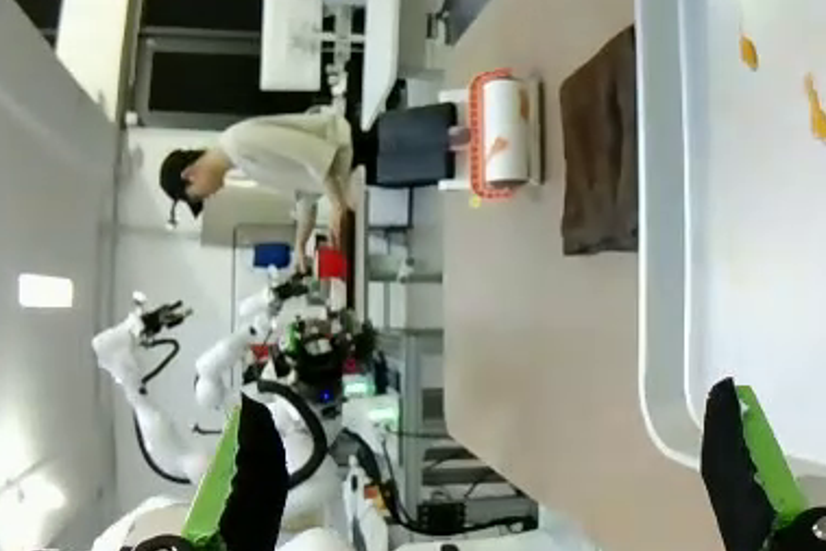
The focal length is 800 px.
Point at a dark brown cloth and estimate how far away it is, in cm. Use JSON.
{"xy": [598, 92], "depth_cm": 64.2}
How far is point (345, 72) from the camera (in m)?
5.448
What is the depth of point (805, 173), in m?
0.385
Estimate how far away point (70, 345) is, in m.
4.358
